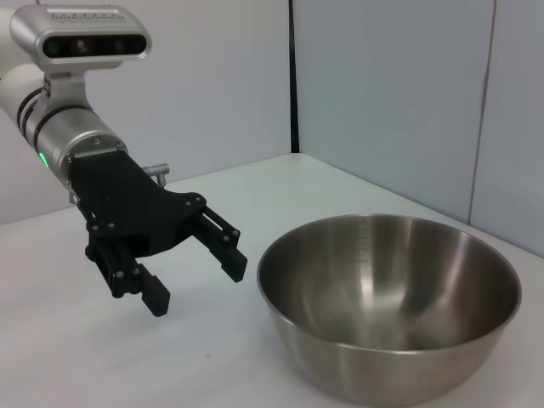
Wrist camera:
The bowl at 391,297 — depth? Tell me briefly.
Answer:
Depth: 52.6 centimeters.
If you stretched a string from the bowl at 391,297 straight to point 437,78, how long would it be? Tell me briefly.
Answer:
Straight line: 31.7 centimeters.
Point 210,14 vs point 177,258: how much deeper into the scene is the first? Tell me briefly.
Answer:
16.6 centimeters more distance.
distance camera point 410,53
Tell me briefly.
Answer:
I'd say 70.5 centimeters.
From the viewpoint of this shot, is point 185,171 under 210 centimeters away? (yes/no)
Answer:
yes
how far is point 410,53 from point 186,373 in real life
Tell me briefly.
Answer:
Around 50.4 centimeters, point to point.
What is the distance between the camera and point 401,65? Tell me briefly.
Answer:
It's 72.5 centimeters away.
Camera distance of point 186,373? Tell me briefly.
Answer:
About 46.9 centimeters.
